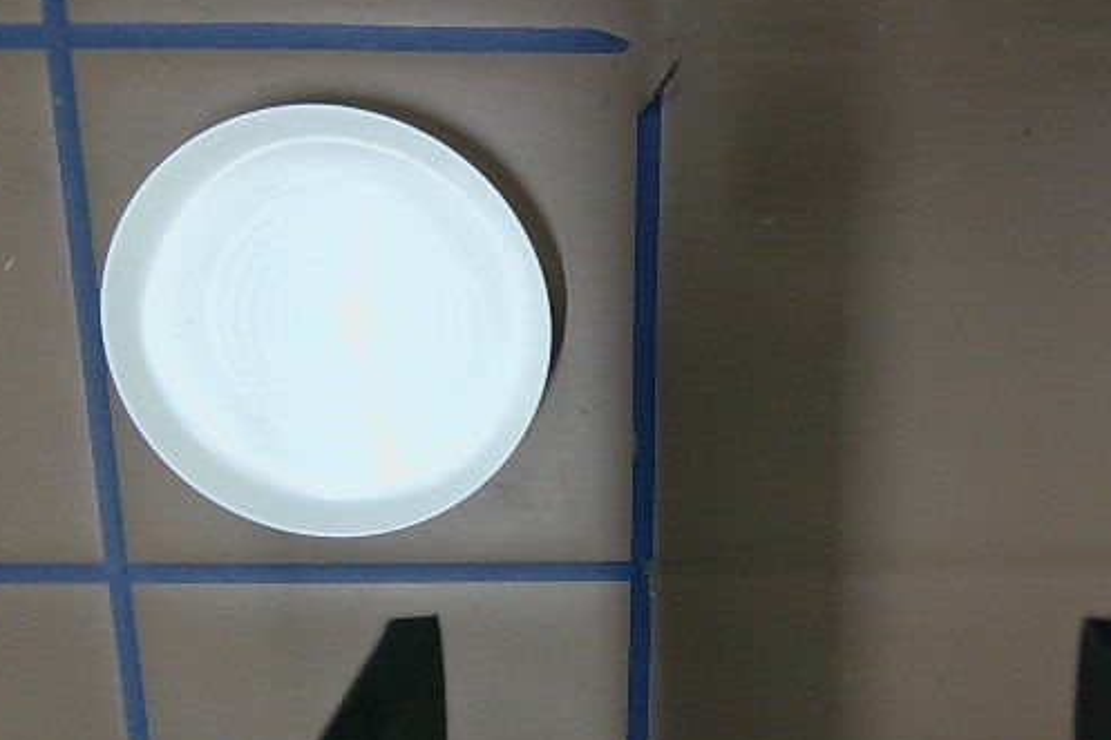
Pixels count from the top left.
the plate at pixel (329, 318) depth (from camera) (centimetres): 44.0
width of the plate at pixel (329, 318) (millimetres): 186
